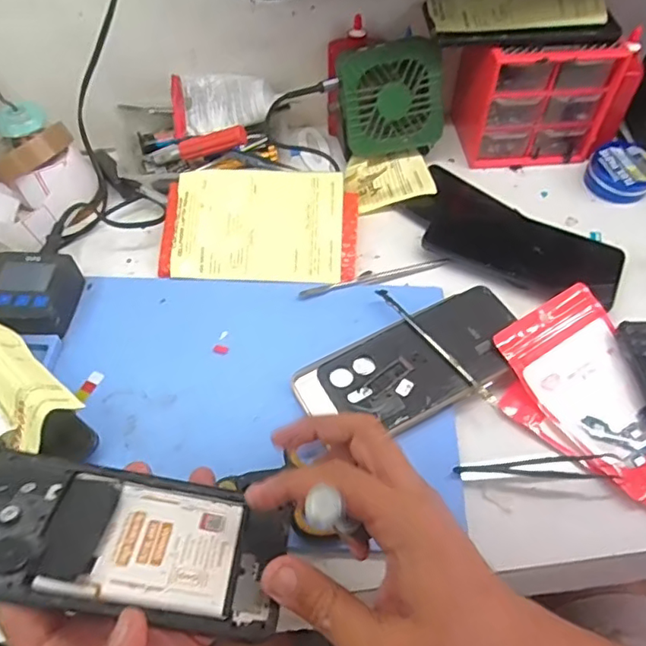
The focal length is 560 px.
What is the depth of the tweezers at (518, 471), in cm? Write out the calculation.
Opposite edges: (452, 470), (618, 458)
Actual size across the view ~ 11.4 cm
Apparent size = sqrt((618 - 452)**2 + (470 - 458)**2) = 166 px
Distance from the camera = focal length * actual size / apparent size = 560 * 11.4 / 166 = 38.5 cm
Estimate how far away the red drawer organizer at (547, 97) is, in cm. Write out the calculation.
Opposite edges: (451, 101), (640, 80)
Actual size across the view ~ 19.2 cm
Apparent size = sqrt((640 - 451)**2 + (101 - 80)**2) = 190 px
Distance from the camera = focal length * actual size / apparent size = 560 * 19.2 / 190 = 56.6 cm
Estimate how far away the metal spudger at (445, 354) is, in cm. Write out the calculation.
Opposite edges: (385, 290), (497, 402)
Actual size across the view ~ 12.5 cm
Apparent size = sqrt((497 - 385)**2 + (402 - 290)**2) = 158 px
Distance from the camera = focal length * actual size / apparent size = 560 * 12.5 / 158 = 44.3 cm
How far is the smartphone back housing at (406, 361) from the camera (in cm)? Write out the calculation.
Opposite edges: (308, 415), (513, 314)
Actual size across the view ~ 17.7 cm
Apparent size = sqrt((513 - 308)**2 + (415 - 314)**2) = 229 px
Distance from the camera = focal length * actual size / apparent size = 560 * 17.7 / 229 = 43.3 cm
